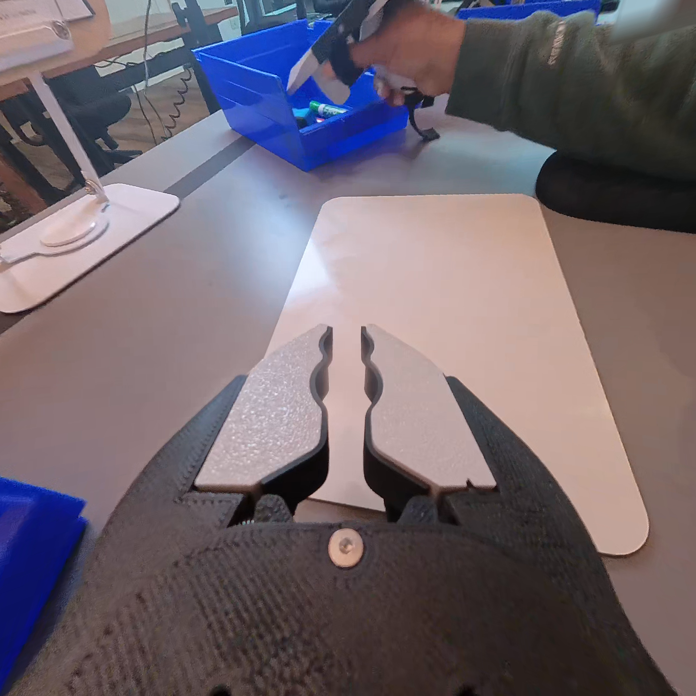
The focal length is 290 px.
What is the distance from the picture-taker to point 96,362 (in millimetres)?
243

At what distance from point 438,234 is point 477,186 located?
0.10 m

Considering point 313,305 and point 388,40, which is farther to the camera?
point 388,40

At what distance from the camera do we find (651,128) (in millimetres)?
236

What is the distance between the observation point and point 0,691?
134 millimetres

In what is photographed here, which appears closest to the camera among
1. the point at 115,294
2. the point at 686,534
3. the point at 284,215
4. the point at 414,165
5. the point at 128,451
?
the point at 686,534

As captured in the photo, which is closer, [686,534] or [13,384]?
[686,534]

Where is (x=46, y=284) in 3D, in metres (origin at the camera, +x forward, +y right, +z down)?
(0.306, -0.316, -0.066)

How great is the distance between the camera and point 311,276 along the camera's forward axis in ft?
0.91

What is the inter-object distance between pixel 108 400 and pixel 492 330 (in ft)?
0.97

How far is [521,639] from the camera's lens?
4.1 cm

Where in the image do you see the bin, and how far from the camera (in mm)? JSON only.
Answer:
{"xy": [256, 94], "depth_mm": 371}

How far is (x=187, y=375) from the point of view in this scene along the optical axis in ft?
0.74

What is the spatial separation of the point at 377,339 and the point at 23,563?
18.5 centimetres

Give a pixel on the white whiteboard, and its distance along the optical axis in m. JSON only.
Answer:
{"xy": [452, 301], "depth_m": 0.240}

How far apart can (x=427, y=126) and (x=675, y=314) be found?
40.9cm

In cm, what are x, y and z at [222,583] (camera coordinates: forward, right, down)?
(4.5, -2.0, 3.7)

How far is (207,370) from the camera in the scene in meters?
0.23

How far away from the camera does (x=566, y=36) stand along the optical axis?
0.24 metres
